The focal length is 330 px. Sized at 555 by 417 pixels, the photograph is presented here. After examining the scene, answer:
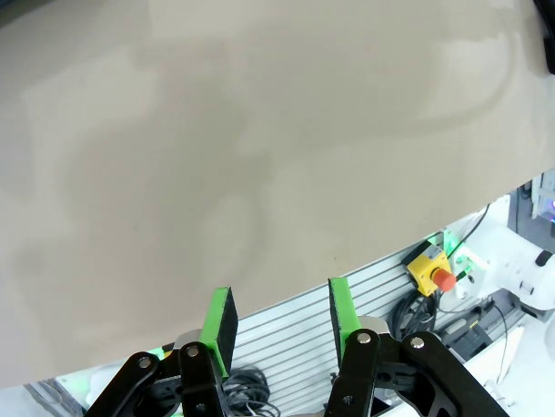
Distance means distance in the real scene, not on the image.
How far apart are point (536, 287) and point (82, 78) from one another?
736 mm

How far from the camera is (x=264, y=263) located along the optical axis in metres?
0.364

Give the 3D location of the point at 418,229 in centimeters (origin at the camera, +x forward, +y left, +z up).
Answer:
(42.5, -19.4, -2.9)

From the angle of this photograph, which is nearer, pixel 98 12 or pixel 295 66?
pixel 98 12

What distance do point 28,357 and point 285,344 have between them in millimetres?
461

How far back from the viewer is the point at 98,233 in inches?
11.46

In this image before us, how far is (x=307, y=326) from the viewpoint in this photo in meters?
0.613

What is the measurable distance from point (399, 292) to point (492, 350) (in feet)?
1.550

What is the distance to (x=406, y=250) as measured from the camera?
61.6cm

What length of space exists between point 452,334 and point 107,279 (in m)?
0.845

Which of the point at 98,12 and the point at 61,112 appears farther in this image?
the point at 61,112

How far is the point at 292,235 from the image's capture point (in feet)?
1.187

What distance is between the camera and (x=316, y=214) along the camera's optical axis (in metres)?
0.362

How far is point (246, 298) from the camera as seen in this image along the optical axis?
374mm

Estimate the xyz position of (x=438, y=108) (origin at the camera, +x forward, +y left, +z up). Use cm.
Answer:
(36.4, -19.9, 12.3)

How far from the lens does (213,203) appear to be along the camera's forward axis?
31.9cm

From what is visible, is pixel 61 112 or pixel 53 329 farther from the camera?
pixel 53 329

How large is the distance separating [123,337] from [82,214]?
158mm

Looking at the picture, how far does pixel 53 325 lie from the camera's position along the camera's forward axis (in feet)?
1.002

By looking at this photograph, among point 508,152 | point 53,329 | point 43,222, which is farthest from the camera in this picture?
point 508,152

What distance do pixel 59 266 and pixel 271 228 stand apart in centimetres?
23.1

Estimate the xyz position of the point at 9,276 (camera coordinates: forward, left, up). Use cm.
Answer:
(26.9, 29.1, -7.3)

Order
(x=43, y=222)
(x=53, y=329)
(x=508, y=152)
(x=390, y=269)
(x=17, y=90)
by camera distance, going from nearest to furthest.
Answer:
1. (x=17, y=90)
2. (x=43, y=222)
3. (x=53, y=329)
4. (x=508, y=152)
5. (x=390, y=269)
